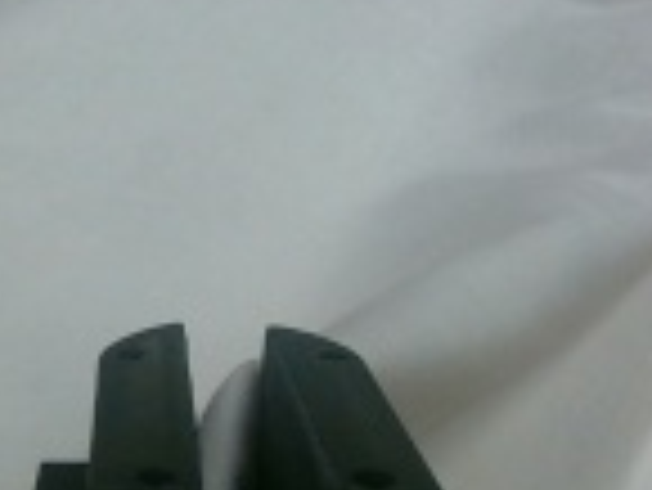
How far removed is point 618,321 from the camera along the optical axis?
6.99 inches

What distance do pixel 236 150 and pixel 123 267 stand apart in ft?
0.12

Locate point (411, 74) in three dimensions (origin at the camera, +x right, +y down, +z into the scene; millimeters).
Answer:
(16, -35, 215)

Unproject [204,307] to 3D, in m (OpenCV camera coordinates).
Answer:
(-0.022, 0.011, 0.178)

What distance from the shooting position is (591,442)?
0.16m

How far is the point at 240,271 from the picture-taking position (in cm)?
18.3

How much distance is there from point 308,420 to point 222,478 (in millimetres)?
18

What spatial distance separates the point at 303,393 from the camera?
9.0cm

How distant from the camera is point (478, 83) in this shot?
8.38 inches

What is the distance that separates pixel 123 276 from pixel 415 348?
0.06m

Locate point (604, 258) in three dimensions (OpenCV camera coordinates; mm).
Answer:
(45, 3, 176)

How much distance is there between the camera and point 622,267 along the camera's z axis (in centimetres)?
17.9

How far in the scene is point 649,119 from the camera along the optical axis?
0.20 meters

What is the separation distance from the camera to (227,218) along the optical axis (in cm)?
19.0

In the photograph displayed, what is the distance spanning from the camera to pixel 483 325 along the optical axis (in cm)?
15.5
